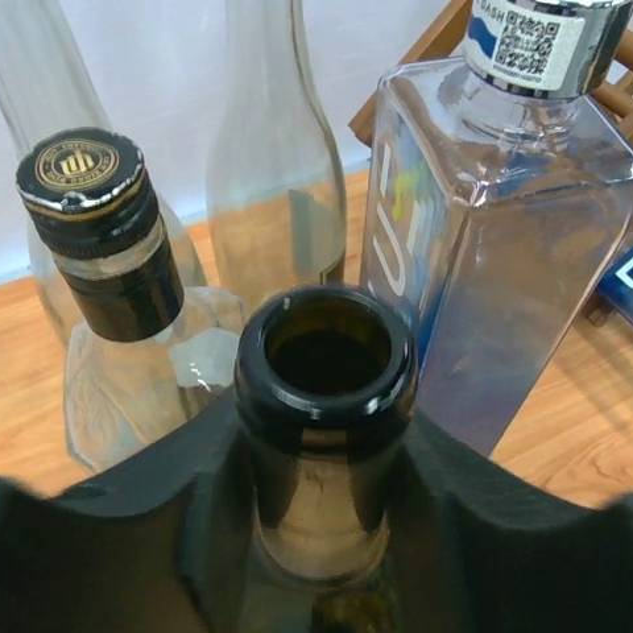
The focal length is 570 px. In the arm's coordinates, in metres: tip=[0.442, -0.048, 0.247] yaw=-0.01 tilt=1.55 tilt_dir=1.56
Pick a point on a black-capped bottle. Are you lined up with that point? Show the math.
Black-capped bottle: pixel (156, 335)
Spot straight below the gripper: (335, 603)
Gap right in the picture ≈ -0.048 m
Gap up in the picture ≈ 0.022 m
Picture right, in the arm's axes = (cos(yaw), sin(yaw)) = (cos(-0.01), sin(-0.01)) = (1.000, -0.010)
Picture up, in the arm's axes = (-sin(yaw), cos(yaw)) = (0.010, 1.000)
Move = gap right × picture right + gap up × picture up = -0.048 × (1.000, -0.010) + 0.022 × (0.010, 1.000) = (-0.048, 0.022) m
Target = tip + move = (0.442, -0.048) + (-0.048, 0.022) = (0.394, -0.026) m
Length of the move = √((-0.048)² + 0.022²) = 0.053 m
Lined up (within 0.02 m)? 0.053 ≥ 0.02, so no
